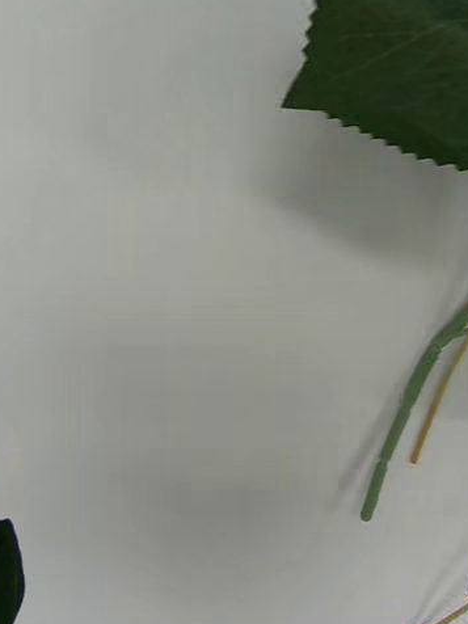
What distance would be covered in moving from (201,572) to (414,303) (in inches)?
6.94

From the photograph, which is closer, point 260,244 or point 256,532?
point 260,244

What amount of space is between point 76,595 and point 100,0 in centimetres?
27.2

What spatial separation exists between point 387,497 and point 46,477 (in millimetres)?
171

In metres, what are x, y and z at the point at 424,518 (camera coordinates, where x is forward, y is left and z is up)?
(0.282, -0.104, -0.112)

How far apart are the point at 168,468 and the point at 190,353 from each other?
61mm

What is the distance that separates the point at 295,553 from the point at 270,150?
0.687ft

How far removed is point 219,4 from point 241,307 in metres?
0.12

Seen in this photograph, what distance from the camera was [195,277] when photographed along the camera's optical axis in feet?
0.70

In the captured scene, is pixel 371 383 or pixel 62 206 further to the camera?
pixel 371 383

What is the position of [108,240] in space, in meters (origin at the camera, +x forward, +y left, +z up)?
(0.204, 0.050, 0.029)

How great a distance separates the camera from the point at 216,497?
0.847ft

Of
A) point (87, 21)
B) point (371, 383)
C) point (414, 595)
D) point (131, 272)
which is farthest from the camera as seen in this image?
point (414, 595)

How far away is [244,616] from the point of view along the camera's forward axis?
0.29 m

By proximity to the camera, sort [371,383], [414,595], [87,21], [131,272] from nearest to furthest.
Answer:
[87,21], [131,272], [371,383], [414,595]

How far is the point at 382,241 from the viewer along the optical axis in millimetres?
219

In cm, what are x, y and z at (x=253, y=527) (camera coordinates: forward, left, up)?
(26.8, -1.0, -11.0)

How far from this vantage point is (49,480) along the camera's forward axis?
242 mm

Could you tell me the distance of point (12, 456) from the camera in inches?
9.27

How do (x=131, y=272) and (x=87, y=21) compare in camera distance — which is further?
(x=131, y=272)

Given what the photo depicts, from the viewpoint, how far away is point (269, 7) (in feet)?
0.59

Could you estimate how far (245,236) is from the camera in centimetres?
21.1

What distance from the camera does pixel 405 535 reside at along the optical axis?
0.28 m
